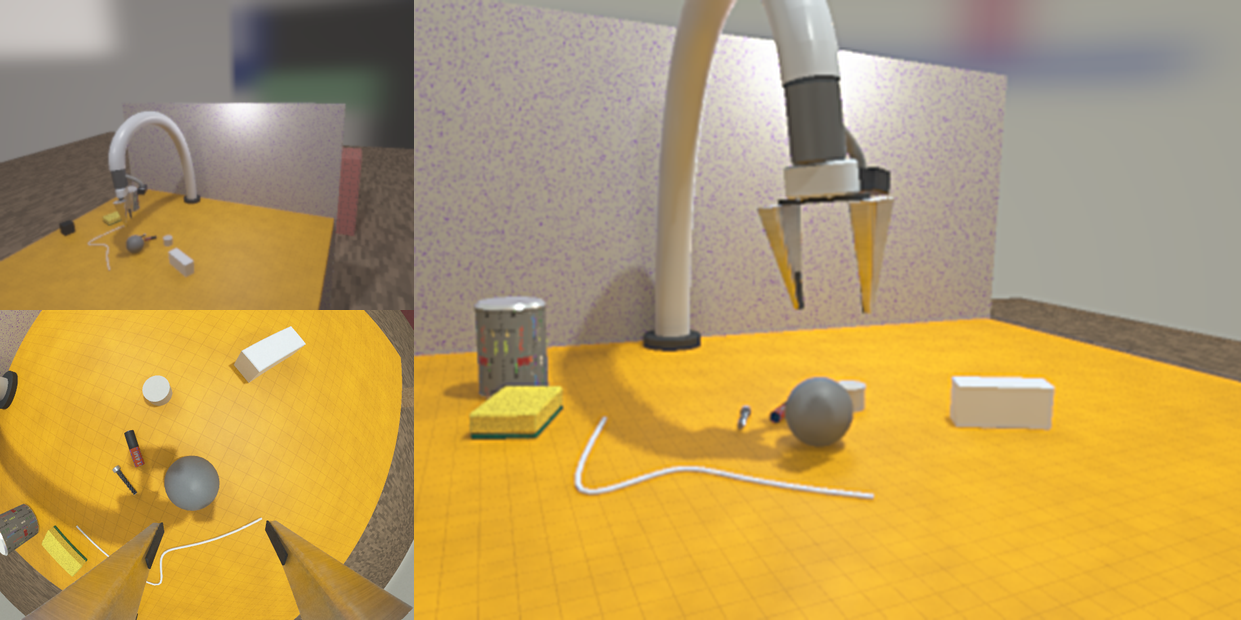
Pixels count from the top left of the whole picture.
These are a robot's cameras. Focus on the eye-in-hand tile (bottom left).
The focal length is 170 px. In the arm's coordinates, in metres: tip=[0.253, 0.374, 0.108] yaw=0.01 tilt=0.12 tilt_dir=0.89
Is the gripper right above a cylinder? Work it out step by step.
Cylinder: at (157, 390)
Spot straight below the gripper: (207, 495)
Offset right in the picture ≈ -0.058 m
Offset up in the picture ≈ 0.123 m
Picture right, in the arm's axes = (cos(yaw), sin(yaw)) = (cos(0.01), sin(0.01)) = (1.000, 0.010)
Picture up, in the arm's axes = (-sin(yaw), cos(yaw)) = (-0.010, 1.000)
Move = offset right × picture right + offset up × picture up = -0.058 × (1.000, 0.010) + 0.123 × (-0.010, 1.000) = (-0.059, 0.122) m
Target = tip + move = (0.253, 0.374) + (-0.059, 0.122) = (0.194, 0.496) m
Length of the move = √((-0.059)² + 0.122²) = 0.136 m
Lined up (within 0.02 m)? 0.136 ≥ 0.02, so no
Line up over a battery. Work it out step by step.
Battery: at (134, 448)
Spot straight below the gripper: (207, 495)
Offset right in the picture ≈ -0.094 m
Offset up in the picture ≈ 0.050 m
Picture right, in the arm's axes = (cos(yaw), sin(yaw)) = (cos(0.01), sin(0.01)) = (1.000, 0.010)
Picture up, in the arm's axes = (-sin(yaw), cos(yaw)) = (-0.010, 1.000)
Move = offset right × picture right + offset up × picture up = -0.094 × (1.000, 0.010) + 0.050 × (-0.010, 1.000) = (-0.095, 0.049) m
Target = tip + move = (0.253, 0.374) + (-0.095, 0.049) = (0.158, 0.423) m
Length of the move = √((-0.095)² + 0.049²) = 0.107 m
Lined up before moving (within 0.02 m)? 0.107 ≥ 0.02, so no
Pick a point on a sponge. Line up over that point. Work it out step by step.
Sponge: at (63, 551)
Spot straight below the gripper: (207, 495)
Offset right in the picture ≈ -0.267 m
Offset up in the picture ≈ -0.127 m
Picture right, in the arm's axes = (cos(yaw), sin(yaw)) = (cos(0.01), sin(0.01)) = (1.000, 0.010)
Picture up, in the arm's axes = (-sin(yaw), cos(yaw)) = (-0.010, 1.000)
Move = offset right × picture right + offset up × picture up = -0.267 × (1.000, 0.010) + (-0.127) × (-0.010, 1.000) = (-0.266, -0.130) m
Target = tip + move = (0.253, 0.374) + (-0.266, -0.130) = (-0.013, 0.244) m
Length of the move = √((-0.266)² + (-0.130)²) = 0.296 m
Lined up before moving (within 0.02 m)? 0.296 ≥ 0.02, so no
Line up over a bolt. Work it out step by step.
Bolt: at (123, 479)
Spot straight below the gripper: (207, 495)
Offset right in the picture ≈ -0.114 m
Offset up in the picture ≈ 0.008 m
Picture right, in the arm's axes = (cos(yaw), sin(yaw)) = (cos(0.01), sin(0.01)) = (1.000, 0.010)
Picture up, in the arm's axes = (-sin(yaw), cos(yaw)) = (-0.010, 1.000)
Move = offset right × picture right + offset up × picture up = -0.114 × (1.000, 0.010) + 0.008 × (-0.010, 1.000) = (-0.114, 0.007) m
Target = tip + move = (0.253, 0.374) + (-0.114, 0.007) = (0.139, 0.381) m
Length of the move = √((-0.114)² + 0.007²) = 0.114 m
Lined up before moving (within 0.02 m)? 0.114 ≥ 0.02, so no
